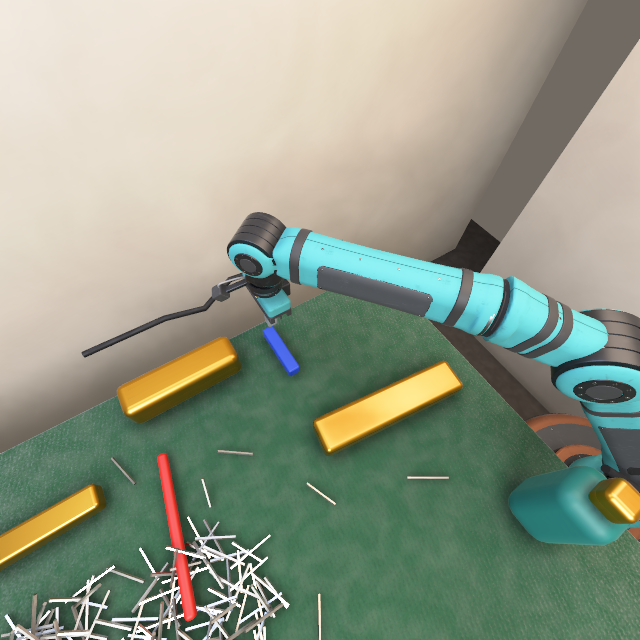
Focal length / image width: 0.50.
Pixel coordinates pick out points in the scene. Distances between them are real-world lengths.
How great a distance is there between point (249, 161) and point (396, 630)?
104.1 centimetres

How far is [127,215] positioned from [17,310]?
36.0 cm

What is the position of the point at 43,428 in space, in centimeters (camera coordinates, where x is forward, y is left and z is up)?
(119.3, 98.3, -38.6)

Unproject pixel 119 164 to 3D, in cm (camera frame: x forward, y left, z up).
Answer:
(70.6, 42.2, 32.7)

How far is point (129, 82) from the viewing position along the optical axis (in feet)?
2.019

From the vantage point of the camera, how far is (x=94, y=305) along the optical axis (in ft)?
3.053

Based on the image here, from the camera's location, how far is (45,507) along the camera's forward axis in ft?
2.156

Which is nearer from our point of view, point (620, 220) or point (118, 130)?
point (118, 130)

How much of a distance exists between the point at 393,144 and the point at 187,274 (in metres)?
0.796

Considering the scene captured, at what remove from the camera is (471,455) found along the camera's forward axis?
743 mm

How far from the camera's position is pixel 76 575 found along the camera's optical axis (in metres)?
0.604

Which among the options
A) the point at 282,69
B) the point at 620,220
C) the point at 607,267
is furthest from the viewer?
the point at 607,267

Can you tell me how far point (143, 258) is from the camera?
2.975 feet

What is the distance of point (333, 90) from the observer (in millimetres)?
854

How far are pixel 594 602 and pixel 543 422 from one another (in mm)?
565

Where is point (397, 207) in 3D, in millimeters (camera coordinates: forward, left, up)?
(1411, -326, 473)

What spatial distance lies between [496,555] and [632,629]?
0.791 feet

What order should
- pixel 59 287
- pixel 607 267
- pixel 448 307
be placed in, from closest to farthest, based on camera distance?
1. pixel 448 307
2. pixel 59 287
3. pixel 607 267

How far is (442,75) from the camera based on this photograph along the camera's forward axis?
101.7 centimetres

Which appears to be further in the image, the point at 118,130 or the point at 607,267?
the point at 607,267

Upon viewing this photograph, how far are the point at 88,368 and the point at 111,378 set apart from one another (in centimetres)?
11.3

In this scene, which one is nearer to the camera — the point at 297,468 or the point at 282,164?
the point at 297,468

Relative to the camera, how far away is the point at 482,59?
1.060m
